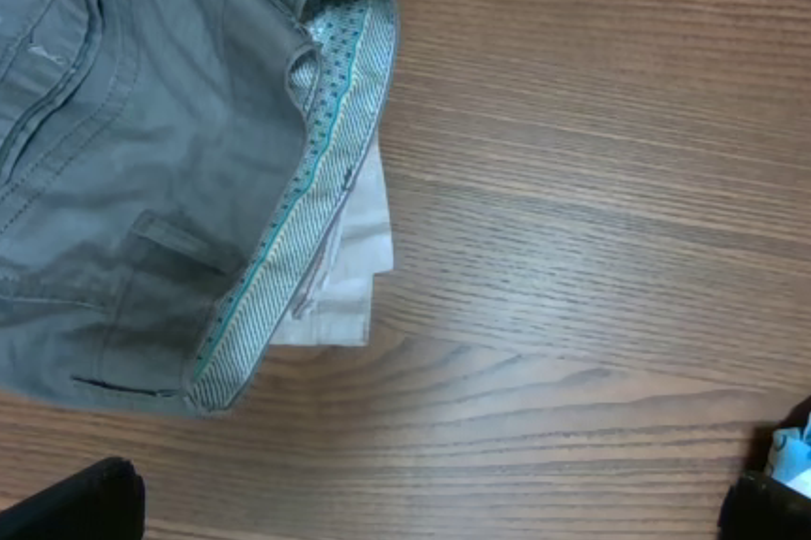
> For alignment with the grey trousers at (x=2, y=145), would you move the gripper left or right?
left
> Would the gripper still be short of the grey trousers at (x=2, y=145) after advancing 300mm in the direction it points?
no
